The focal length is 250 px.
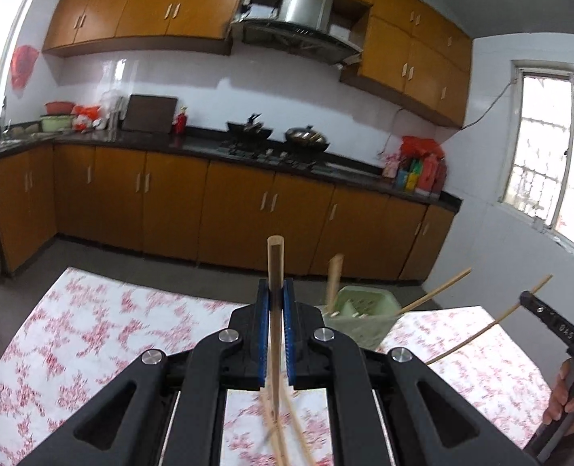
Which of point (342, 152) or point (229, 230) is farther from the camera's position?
point (342, 152)

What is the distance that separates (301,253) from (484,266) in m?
1.417

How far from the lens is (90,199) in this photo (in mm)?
1226

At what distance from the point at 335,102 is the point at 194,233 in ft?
4.844

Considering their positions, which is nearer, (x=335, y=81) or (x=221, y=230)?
(x=221, y=230)

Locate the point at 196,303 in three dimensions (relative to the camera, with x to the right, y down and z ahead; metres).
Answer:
(-0.170, 0.134, 0.437)

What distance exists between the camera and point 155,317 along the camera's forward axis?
0.371m

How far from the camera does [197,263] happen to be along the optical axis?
160.5 centimetres

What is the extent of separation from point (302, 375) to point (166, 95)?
6.761 ft

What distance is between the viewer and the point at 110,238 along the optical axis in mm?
1367

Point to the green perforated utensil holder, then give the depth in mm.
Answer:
(362, 317), 306 mm

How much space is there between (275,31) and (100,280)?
1572 millimetres

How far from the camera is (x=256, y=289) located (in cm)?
156.4

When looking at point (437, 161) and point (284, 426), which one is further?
point (437, 161)

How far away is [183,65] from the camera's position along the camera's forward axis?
1473mm

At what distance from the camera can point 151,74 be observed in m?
1.445

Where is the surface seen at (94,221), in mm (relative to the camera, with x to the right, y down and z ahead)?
(-1278, -66, 1294)

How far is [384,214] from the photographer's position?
5.367 ft

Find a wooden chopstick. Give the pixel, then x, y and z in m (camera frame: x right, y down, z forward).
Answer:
(276, 268), at (-0.005, 0.015, 0.109)
